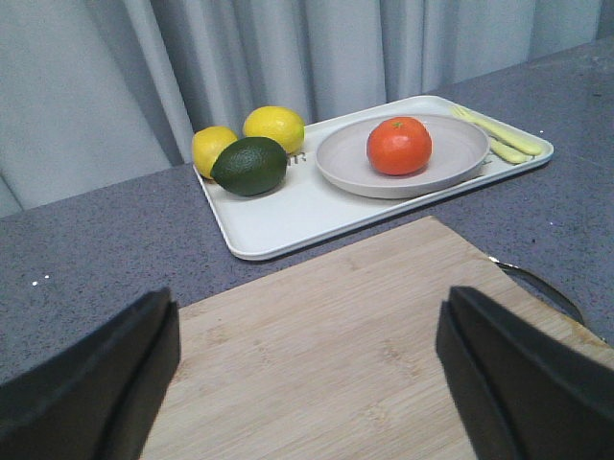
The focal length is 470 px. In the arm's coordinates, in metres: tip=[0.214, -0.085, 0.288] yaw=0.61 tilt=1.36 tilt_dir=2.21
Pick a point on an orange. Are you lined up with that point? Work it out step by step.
Orange: pixel (399, 144)
Going straight down, the gripper lands: below the picture
Error right in the picture ≈ 0.089 m
Error up in the picture ≈ 0.378 m
Picture right, in the arm's axes = (cos(yaw), sin(yaw)) = (cos(0.61), sin(0.61)) = (0.820, 0.573)
Picture up, in the arm's axes = (-sin(yaw), cos(yaw)) = (-0.573, 0.820)
Move = error right × picture right + error up × picture up = 0.089 × (0.820, 0.573) + 0.378 × (-0.573, 0.820) = (-0.144, 0.361) m
Target = tip + move = (0.214, -0.085) + (-0.144, 0.361) = (0.070, 0.276) m
Length of the move = √((-0.144)² + 0.361²) = 0.389 m
Lined up (within 0.02 m)? 0.389 ≥ 0.02, so no
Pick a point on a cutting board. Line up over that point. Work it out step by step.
Cutting board: pixel (310, 361)
Going straight down, the gripper lands: below the picture
Error right in the picture ≈ -0.009 m
Error up in the picture ≈ 0.130 m
Picture right, in the arm's axes = (cos(yaw), sin(yaw)) = (cos(0.61), sin(0.61)) = (0.820, 0.573)
Picture up, in the arm's axes = (-sin(yaw), cos(yaw)) = (-0.573, 0.820)
Move = error right × picture right + error up × picture up = -0.009 × (0.820, 0.573) + 0.130 × (-0.573, 0.820) = (-0.082, 0.101) m
Target = tip + move = (0.214, -0.085) + (-0.082, 0.101) = (0.132, 0.016) m
Length of the move = √((-0.082)² + 0.101²) = 0.130 m
Already lined up (within 0.02 m)? 0.130 ≥ 0.02, so no
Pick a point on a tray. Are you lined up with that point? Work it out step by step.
Tray: pixel (308, 211)
Going straight down, the gripper lands: below the picture
Error right in the picture ≈ -0.011 m
Error up in the picture ≈ 0.338 m
Picture right, in the arm's axes = (cos(yaw), sin(yaw)) = (cos(0.61), sin(0.61)) = (0.820, 0.573)
Picture up, in the arm's axes = (-sin(yaw), cos(yaw)) = (-0.573, 0.820)
Move = error right × picture right + error up × picture up = -0.011 × (0.820, 0.573) + 0.338 × (-0.573, 0.820) = (-0.203, 0.271) m
Target = tip + move = (0.214, -0.085) + (-0.203, 0.271) = (0.011, 0.186) m
Length of the move = √((-0.203)² + 0.271²) = 0.339 m
Lined up (within 0.02 m)? 0.339 ≥ 0.02, so no
